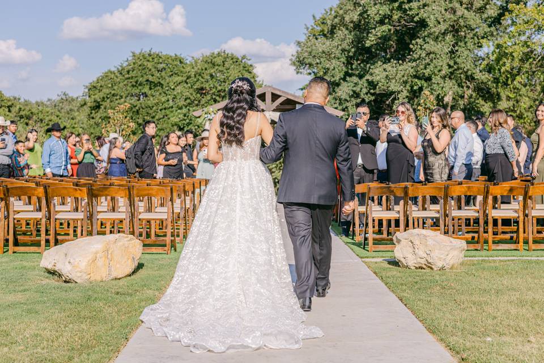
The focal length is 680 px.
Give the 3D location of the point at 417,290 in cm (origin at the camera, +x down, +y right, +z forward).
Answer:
(116, 156, 722)

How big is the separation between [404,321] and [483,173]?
9.72 meters

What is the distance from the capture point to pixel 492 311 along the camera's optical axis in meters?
6.11

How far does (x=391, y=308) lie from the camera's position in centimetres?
630

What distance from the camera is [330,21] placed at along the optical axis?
4244 cm

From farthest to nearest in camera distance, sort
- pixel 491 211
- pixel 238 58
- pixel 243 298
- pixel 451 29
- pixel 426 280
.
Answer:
pixel 238 58, pixel 451 29, pixel 491 211, pixel 426 280, pixel 243 298

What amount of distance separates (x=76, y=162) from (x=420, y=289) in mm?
12453

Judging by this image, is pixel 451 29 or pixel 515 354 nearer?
pixel 515 354

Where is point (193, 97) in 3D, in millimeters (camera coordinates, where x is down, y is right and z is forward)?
(-5658, -5313, 45844)

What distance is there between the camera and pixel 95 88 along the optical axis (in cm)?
6041

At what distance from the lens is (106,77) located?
60906mm

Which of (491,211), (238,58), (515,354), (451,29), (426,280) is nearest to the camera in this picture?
(515,354)

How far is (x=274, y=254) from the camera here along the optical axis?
240 inches

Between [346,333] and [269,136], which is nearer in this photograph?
[346,333]

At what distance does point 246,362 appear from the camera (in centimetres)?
468

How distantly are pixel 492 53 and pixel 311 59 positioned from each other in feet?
32.2

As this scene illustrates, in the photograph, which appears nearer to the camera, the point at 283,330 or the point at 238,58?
the point at 283,330

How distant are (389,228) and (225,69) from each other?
39626 millimetres

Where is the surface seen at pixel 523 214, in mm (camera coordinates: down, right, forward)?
(510, 3934, 10602)

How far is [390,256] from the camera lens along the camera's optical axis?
10.0 m

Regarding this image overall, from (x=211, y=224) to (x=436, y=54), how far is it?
91.8 ft

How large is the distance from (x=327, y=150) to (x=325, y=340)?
6.41 ft

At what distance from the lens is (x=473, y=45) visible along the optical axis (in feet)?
109
